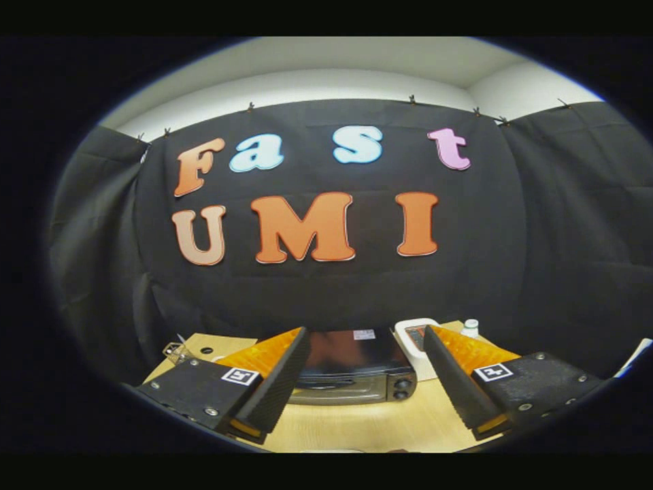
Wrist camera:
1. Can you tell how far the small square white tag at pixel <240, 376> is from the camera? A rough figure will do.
3 in
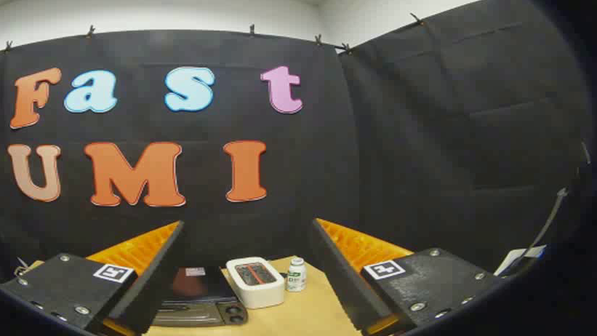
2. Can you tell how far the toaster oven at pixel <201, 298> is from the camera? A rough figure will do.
20 in
